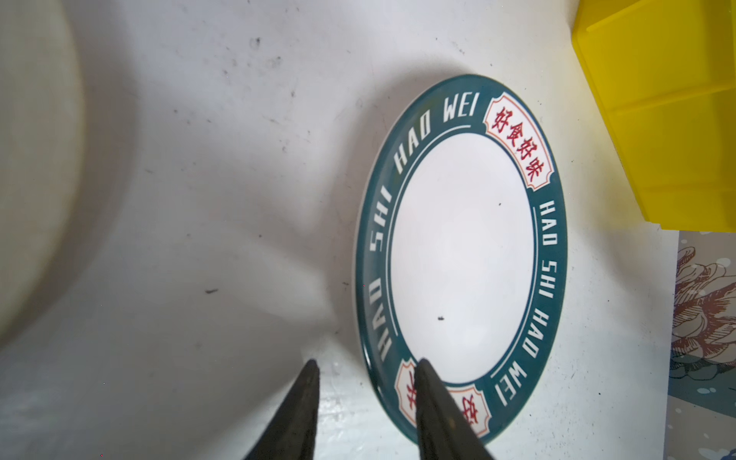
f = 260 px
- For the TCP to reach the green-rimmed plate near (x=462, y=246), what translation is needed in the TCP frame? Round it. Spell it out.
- Six centimetres right; one centimetre up; seven centimetres forward.
